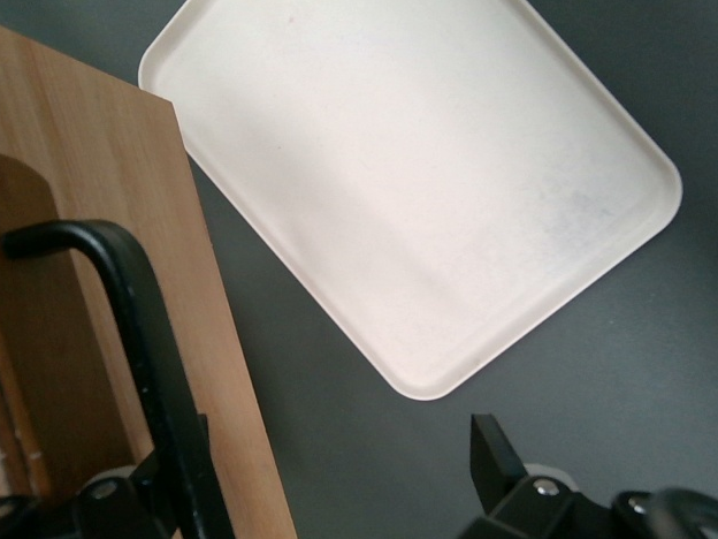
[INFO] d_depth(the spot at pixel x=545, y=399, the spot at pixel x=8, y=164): 0.243 meters
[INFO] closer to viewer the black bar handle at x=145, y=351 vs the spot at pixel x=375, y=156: The black bar handle at x=145, y=351
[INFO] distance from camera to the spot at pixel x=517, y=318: 0.364 meters
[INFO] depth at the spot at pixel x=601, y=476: 0.368 meters
